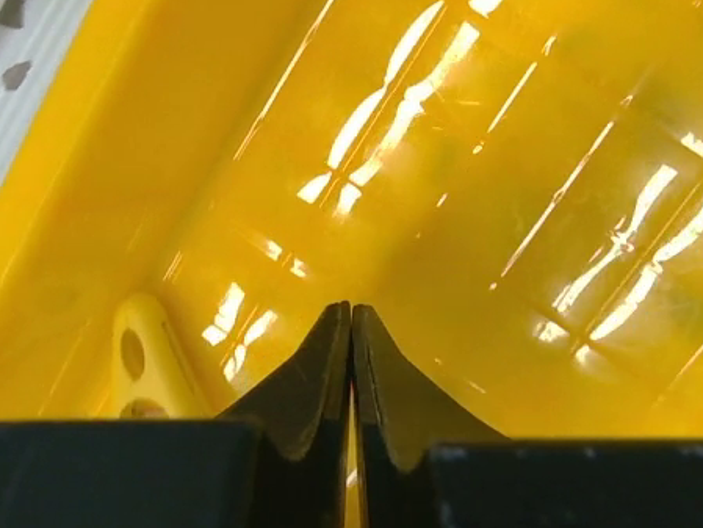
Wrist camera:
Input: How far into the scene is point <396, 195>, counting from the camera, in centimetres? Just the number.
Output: 16.3
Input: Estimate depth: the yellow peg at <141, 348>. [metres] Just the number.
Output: 0.171
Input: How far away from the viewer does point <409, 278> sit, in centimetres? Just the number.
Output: 16.6
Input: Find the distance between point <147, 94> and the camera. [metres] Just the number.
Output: 0.124
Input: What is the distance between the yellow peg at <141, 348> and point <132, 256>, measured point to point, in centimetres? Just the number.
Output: 2.8
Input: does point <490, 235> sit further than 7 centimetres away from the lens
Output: Yes
